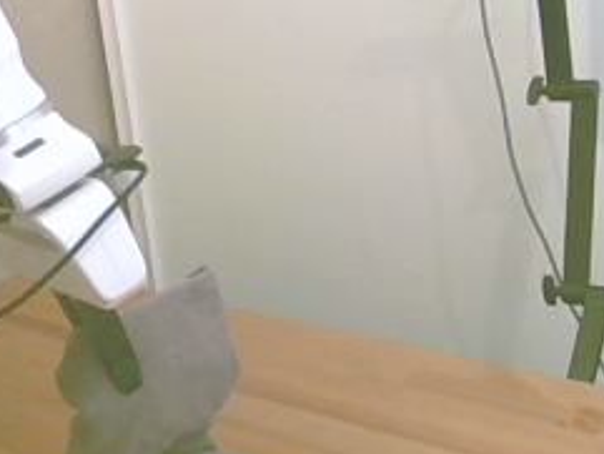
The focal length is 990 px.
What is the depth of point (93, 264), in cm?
61.7
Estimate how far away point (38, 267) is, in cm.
70.7
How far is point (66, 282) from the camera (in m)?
0.668
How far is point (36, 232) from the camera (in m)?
0.674
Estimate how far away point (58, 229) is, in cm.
61.1
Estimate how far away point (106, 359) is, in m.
0.721
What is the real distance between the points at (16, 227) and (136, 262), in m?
0.122
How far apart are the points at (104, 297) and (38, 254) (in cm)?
8.6
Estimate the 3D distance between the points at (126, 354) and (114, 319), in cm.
3.2
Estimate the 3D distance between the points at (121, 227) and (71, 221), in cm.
3.3
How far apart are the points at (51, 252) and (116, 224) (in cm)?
6.1
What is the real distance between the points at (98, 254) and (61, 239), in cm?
2.6
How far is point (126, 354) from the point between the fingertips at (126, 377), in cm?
2.3
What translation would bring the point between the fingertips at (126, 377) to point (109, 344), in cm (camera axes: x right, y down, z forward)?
-1.1, -2.9, -2.4
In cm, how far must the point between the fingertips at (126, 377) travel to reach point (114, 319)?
5.4
